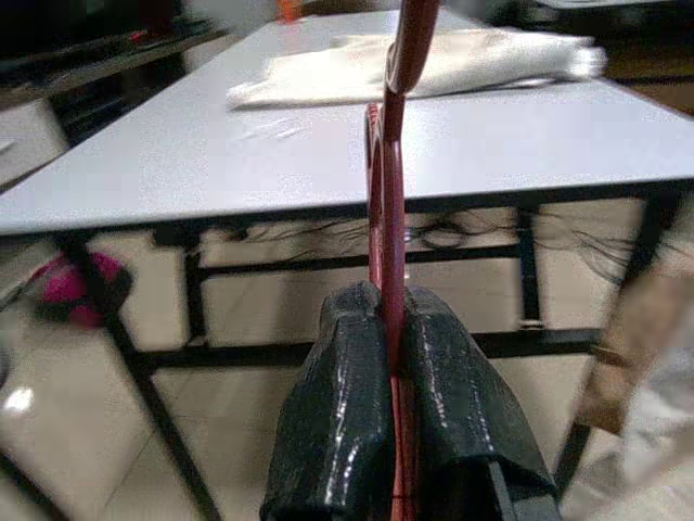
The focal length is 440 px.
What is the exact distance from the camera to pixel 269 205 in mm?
382

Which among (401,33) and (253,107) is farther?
(253,107)

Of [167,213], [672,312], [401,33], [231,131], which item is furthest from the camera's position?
[231,131]

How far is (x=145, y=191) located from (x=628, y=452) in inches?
18.23

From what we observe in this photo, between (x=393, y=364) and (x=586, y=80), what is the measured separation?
2.302ft

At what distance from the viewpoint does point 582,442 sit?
22.70 inches

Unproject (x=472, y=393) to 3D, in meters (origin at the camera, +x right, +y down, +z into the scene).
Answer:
(0.017, 0.019, 0.061)

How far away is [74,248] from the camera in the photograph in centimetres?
44.2

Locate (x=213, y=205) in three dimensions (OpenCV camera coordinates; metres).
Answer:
(-0.123, -0.047, 0.391)

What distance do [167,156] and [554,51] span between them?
1.702 ft

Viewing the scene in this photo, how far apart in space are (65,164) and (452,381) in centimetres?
58.3

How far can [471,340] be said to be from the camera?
0.237 ft

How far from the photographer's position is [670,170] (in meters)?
0.382

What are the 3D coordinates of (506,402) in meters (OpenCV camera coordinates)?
(0.022, 0.021, 0.063)

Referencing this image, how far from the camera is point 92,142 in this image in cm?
57.2

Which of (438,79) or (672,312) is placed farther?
(438,79)

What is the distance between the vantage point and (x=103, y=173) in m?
0.479

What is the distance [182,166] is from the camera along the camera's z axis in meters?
0.477

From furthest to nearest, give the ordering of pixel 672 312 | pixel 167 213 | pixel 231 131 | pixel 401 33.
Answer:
pixel 231 131, pixel 167 213, pixel 672 312, pixel 401 33

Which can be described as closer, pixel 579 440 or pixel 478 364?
pixel 478 364

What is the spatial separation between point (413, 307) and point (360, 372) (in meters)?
0.020

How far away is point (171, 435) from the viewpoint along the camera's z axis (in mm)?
670

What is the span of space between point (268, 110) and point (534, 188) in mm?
407
